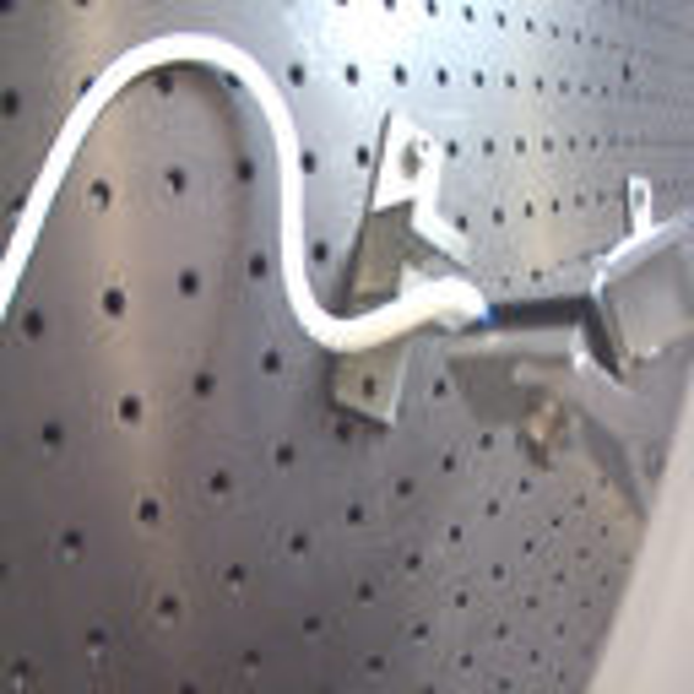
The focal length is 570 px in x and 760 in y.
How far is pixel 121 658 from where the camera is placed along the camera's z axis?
0.158m

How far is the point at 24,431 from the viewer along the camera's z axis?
14.3 cm

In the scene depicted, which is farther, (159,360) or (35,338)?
(159,360)

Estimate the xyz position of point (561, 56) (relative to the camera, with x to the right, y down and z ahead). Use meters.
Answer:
(0.119, -0.126, 0.293)

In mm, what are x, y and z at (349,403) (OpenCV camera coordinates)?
(-1, 14, 204)

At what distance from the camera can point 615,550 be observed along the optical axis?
1.076 ft

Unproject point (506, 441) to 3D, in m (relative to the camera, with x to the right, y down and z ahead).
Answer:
(0.072, 0.032, 0.260)

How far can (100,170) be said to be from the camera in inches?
6.11

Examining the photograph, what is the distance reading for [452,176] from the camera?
0.239 meters

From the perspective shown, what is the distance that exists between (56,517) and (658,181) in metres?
0.402

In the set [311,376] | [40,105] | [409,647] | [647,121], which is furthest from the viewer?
[647,121]

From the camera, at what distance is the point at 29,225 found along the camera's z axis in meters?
0.139

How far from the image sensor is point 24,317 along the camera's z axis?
0.143 metres

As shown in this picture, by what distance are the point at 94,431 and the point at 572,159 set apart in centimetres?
26.2

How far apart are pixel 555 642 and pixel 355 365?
0.186 meters

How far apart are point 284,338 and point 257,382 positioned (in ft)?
0.049

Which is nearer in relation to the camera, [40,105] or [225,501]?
[40,105]

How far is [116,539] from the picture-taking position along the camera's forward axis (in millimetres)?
158

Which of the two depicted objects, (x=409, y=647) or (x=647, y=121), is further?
(x=647, y=121)

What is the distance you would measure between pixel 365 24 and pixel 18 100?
5.19 inches

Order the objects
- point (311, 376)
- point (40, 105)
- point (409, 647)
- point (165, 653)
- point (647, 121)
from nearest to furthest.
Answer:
point (40, 105)
point (165, 653)
point (311, 376)
point (409, 647)
point (647, 121)

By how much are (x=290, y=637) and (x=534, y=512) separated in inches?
5.54

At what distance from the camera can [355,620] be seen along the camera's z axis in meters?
0.210
